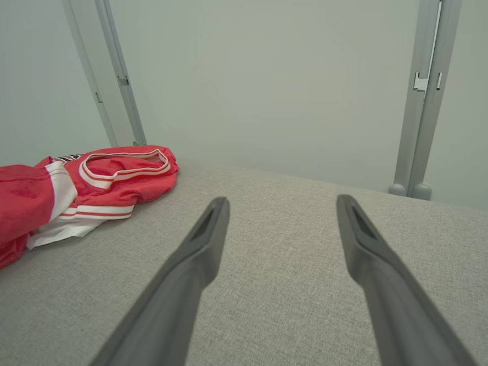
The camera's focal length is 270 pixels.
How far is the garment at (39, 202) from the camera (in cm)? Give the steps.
True size: about 9.6 cm
Edge pixels: (24, 165), (56, 241)
Size in the image = sqrt((56 - 24)^2 + (241 - 165)^2) = 82 px
Distance = focal length * true size / size in the image = 270 * 9.6 / 82 = 31.6 cm
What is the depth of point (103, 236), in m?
0.319
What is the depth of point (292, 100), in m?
0.685
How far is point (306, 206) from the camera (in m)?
0.355
